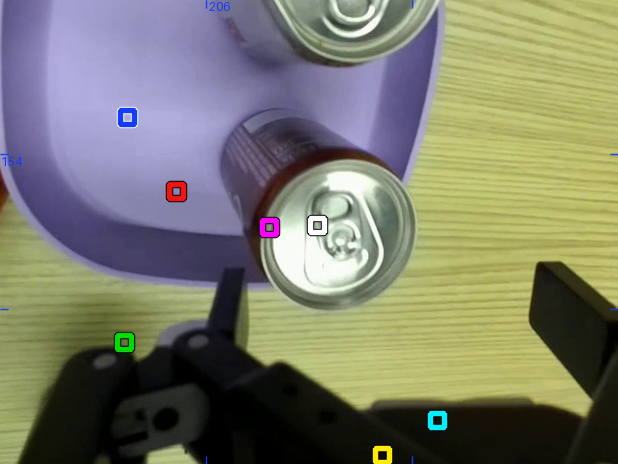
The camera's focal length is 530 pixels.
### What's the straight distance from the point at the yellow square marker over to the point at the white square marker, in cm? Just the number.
10.3

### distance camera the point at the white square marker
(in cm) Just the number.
17.1

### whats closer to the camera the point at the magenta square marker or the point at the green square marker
point at the magenta square marker

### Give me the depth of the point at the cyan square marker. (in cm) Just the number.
8.9

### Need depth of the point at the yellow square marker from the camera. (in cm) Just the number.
7.3

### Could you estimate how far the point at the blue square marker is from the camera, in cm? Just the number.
24.2

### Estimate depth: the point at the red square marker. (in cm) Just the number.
26.1

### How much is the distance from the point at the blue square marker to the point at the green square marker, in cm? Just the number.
12.2

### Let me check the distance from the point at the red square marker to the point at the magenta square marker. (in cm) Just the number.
10.9

